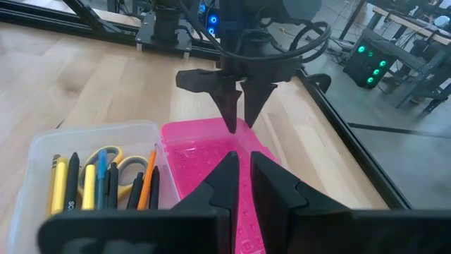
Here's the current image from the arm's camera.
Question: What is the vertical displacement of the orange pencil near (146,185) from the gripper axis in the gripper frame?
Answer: 3.7 inches down

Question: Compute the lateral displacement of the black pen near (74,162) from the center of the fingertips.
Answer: 7.0 inches to the left

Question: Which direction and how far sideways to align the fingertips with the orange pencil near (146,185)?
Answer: 3.8 inches to the left

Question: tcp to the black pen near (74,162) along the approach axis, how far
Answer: About 5.0 inches

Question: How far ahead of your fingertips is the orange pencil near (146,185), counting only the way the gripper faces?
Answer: About 4.6 inches

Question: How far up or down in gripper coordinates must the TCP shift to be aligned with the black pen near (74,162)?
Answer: 2.8 inches down

